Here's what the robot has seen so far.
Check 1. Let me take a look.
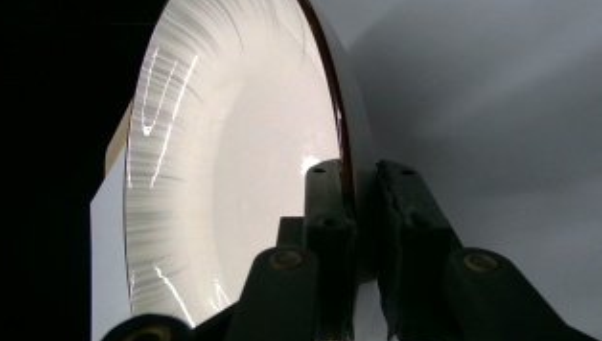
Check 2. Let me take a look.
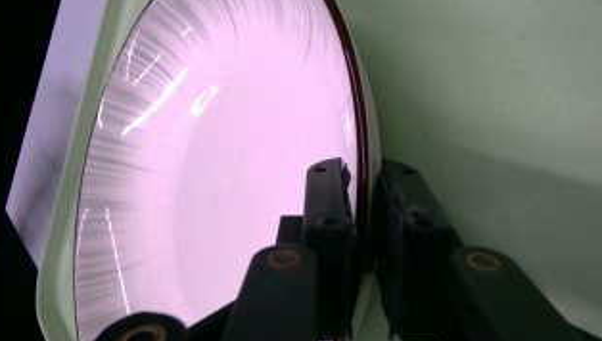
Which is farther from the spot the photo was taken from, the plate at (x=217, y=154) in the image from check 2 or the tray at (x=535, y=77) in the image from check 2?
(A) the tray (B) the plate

B

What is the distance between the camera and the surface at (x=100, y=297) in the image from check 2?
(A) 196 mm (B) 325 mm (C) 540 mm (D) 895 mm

A

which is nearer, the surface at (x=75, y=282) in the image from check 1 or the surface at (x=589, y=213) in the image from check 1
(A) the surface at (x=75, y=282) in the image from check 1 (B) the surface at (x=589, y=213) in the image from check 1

B

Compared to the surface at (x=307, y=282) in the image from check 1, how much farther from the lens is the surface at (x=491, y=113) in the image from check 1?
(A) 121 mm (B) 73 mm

B

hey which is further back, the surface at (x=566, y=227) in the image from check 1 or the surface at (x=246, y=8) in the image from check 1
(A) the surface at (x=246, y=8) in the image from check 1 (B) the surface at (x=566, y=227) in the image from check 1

A

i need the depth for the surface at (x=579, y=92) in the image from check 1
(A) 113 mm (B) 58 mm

A

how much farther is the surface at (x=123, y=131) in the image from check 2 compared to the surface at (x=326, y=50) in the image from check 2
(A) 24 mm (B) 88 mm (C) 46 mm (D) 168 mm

B

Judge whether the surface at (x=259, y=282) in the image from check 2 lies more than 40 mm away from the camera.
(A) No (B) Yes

B

